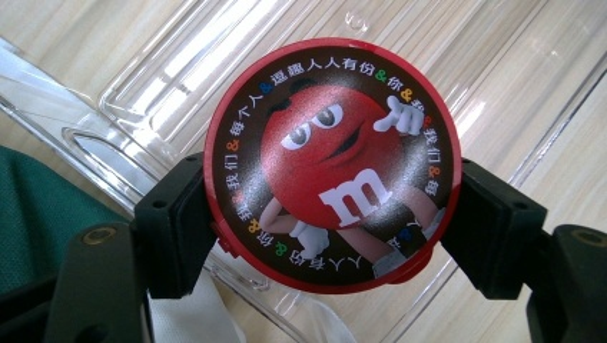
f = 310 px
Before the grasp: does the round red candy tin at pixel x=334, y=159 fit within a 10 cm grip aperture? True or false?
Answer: True
